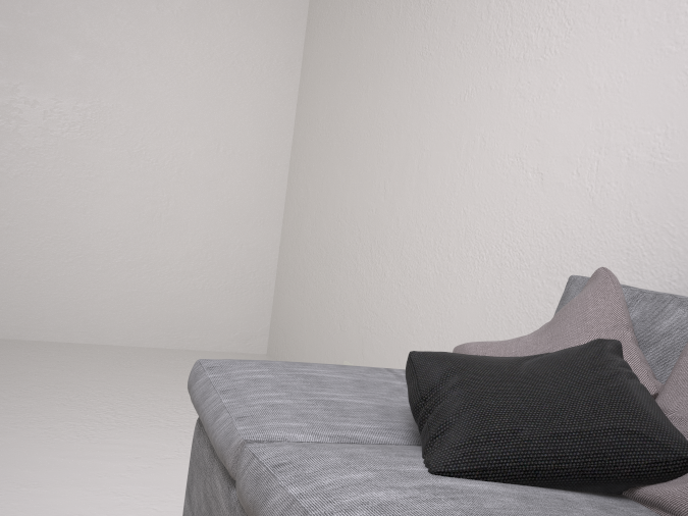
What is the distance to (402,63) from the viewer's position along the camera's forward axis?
3.92 meters

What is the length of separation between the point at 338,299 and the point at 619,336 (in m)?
2.69

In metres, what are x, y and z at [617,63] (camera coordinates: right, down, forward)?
(0.77, -0.55, 2.52)

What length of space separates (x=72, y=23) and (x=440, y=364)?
3885 mm

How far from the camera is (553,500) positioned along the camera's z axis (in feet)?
4.24

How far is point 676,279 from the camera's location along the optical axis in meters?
2.22

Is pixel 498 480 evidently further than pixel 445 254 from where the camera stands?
No

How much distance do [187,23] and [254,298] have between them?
5.27 feet

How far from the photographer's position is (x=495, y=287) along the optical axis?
302 cm

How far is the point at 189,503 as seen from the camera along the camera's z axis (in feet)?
5.95

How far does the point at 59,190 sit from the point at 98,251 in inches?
15.3

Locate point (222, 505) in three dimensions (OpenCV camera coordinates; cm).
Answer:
(-21, 43, 158)

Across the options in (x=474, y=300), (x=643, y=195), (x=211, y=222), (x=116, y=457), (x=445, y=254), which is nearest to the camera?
(x=643, y=195)

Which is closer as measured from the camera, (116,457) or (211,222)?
(116,457)

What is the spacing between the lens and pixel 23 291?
4.84m

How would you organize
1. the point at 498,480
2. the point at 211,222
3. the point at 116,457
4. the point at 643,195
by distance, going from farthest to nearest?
the point at 211,222, the point at 116,457, the point at 643,195, the point at 498,480

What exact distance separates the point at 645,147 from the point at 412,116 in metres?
1.52

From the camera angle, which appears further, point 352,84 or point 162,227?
point 162,227

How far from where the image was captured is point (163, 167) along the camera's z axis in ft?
16.6

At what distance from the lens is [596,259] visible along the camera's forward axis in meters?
2.53

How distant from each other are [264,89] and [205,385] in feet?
12.0

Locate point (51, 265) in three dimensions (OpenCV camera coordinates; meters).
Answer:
(-1.57, 0.04, 4.88)

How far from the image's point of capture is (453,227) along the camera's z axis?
11.0 ft
